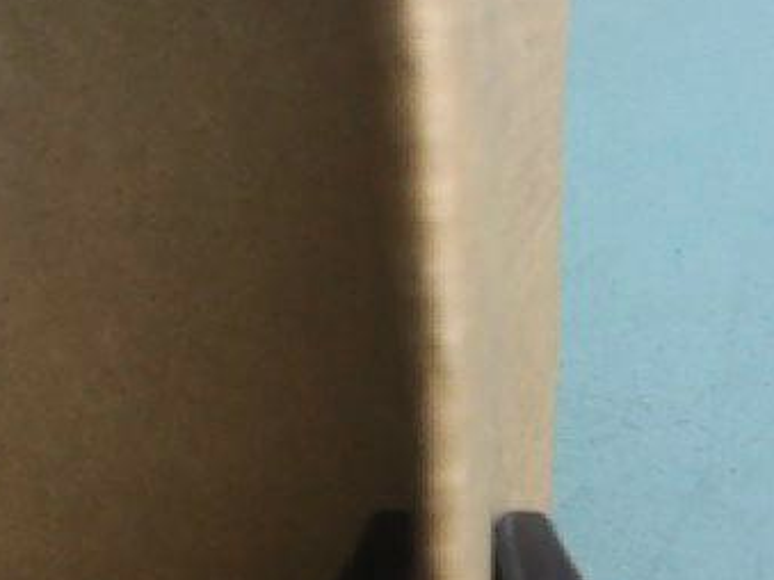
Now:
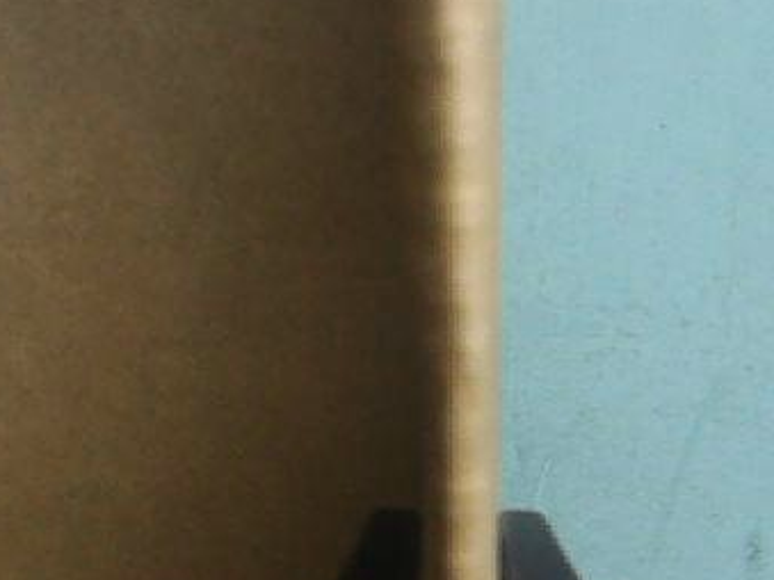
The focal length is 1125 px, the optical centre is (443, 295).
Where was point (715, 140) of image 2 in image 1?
[722, 268]
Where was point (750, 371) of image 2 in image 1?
[733, 472]
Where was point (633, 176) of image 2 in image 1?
[648, 290]
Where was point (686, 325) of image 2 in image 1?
[680, 424]
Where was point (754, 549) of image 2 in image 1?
out of view
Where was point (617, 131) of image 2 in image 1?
[638, 250]
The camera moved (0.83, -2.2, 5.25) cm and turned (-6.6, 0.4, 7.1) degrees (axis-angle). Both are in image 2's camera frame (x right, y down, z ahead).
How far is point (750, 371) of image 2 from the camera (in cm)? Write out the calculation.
Match in image 1: (733, 472)
Lens distortion: small
Corrected for the turn = (733, 472) rotated by (6.6, -0.4, -7.1) degrees = (733, 305)
Parallax in y = 305 - 371 = -66 px
Pixels from centre = 305 - 295 = 10 px
Depth = (focal length * move down - pixels from centre * move ahead) / parallax = (1125 * (-2.2) - 10 * 5.25) / (-66) = (-2475 - 52.5) / (-66) = -2527.5 / (-66) = 38.3 cm
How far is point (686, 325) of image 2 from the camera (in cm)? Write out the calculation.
Match in image 1: (680, 424)
Lens distortion: small
Corrected for the turn = (680, 424) rotated by (6.6, -0.4, -7.1) degrees = (677, 265)
Parallax in y = 265 - 325 = -60 px
Pixels from centre = 265 - 295 = -30 px
Depth = (focal length * move down - pixels from centre * move ahead) / parallax = (1125 * (-2.2) - (-30) * 5.25) / (-60) = (-2475 - (-157.5)) / (-60) = -2317.5 / (-60) = 38.6 cm
